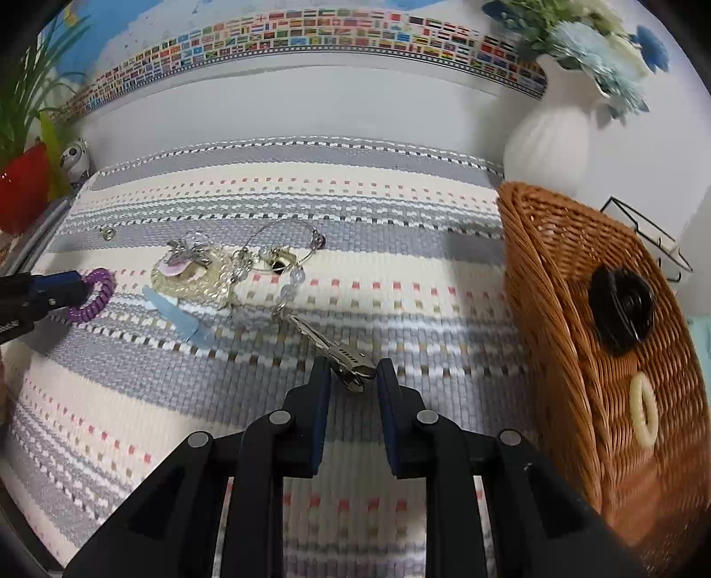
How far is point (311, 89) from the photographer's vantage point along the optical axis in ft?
0.829

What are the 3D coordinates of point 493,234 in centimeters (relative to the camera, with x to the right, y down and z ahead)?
(12.3, -5.4, 21.6)

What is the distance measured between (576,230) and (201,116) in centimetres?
44.2

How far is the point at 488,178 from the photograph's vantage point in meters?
0.276

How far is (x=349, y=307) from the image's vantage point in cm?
16.1

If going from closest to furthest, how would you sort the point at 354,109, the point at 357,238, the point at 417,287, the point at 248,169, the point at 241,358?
the point at 241,358, the point at 417,287, the point at 357,238, the point at 248,169, the point at 354,109

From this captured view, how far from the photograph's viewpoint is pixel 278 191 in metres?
0.232

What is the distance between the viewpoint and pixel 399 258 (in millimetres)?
189

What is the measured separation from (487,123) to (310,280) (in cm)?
29.7

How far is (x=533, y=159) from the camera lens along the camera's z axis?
0.200 meters

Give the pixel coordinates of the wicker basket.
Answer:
(579, 310)

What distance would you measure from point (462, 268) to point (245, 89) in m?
0.325

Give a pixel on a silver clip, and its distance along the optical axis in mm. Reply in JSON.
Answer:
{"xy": [350, 360], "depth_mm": 135}

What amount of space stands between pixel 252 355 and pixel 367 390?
64 mm

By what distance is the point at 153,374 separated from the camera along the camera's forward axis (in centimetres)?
12.4

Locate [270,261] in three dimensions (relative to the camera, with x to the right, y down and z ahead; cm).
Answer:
(-5.7, -2.3, 18.1)

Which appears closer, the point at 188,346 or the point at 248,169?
the point at 188,346

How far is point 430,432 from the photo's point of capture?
0.070 m

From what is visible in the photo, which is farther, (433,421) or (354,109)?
(354,109)
